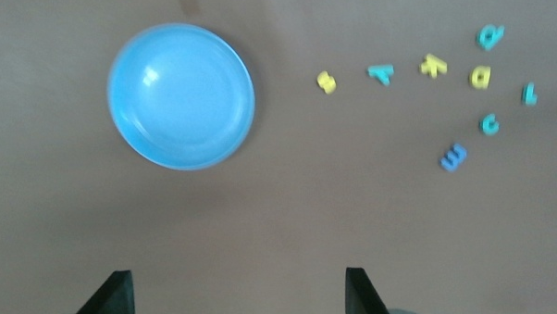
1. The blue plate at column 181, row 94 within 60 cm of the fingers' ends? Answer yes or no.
yes
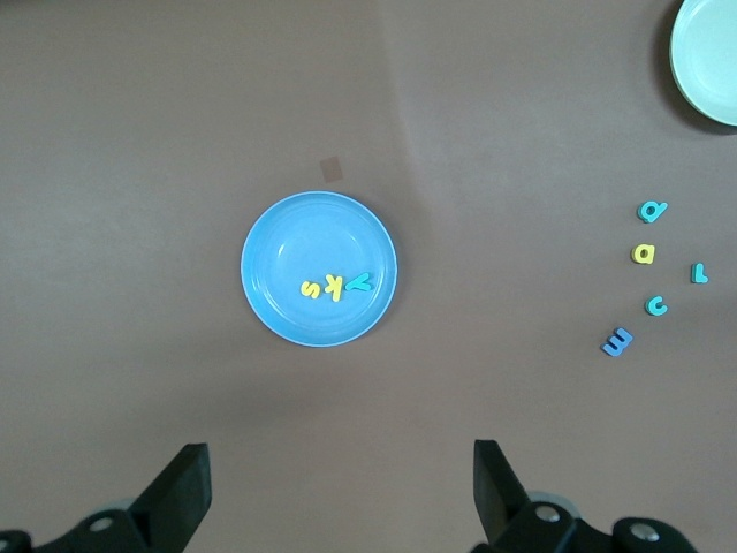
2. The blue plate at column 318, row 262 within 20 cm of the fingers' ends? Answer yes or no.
no
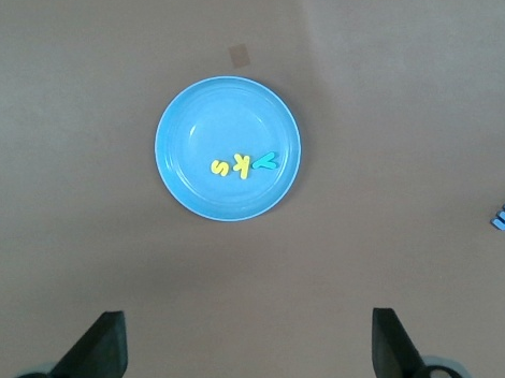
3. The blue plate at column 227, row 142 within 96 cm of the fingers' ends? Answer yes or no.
yes
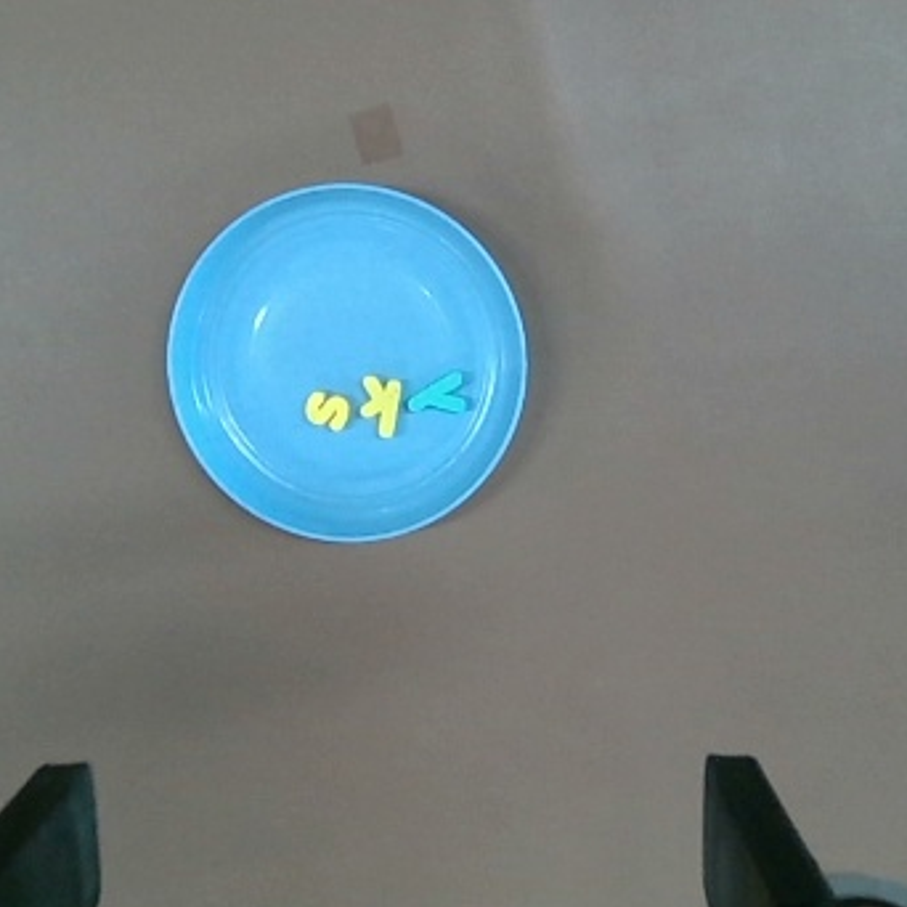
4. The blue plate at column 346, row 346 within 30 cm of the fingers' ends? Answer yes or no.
no
